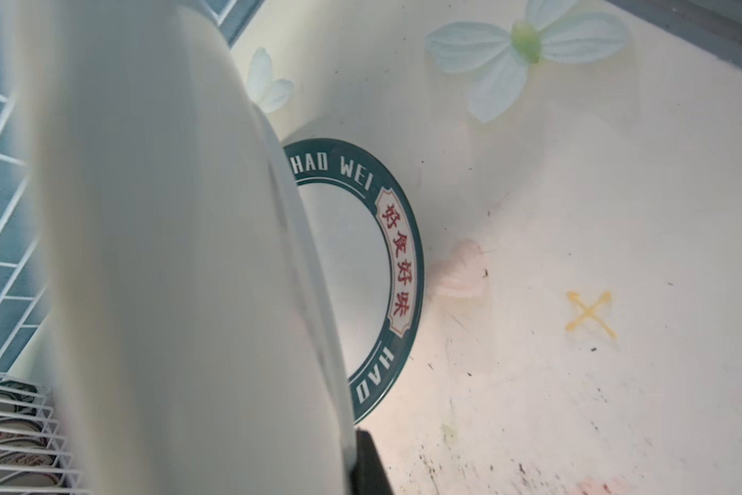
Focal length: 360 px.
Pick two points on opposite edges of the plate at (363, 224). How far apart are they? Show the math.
Physical size ≈ 15.4 cm
Edges: (338, 140), (399, 373)
Apparent size = √((399 − 338)² + (373 − 140)²) = 241 px
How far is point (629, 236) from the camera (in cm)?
17.9
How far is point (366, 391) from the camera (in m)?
0.217
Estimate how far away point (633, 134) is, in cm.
18.6
